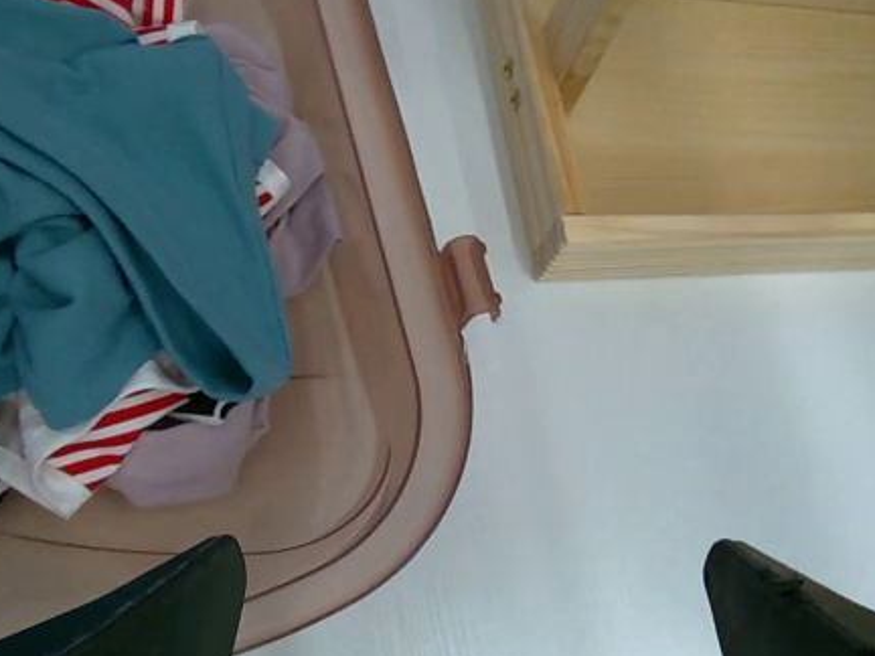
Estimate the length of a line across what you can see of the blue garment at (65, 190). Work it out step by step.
Real span: about 15.7 cm
Edge pixels: (65, 7), (65, 426)
Apparent span = 426 - 7 = 419 px
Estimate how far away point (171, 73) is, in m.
0.30
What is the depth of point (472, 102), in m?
0.50
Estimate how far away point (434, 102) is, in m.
0.49
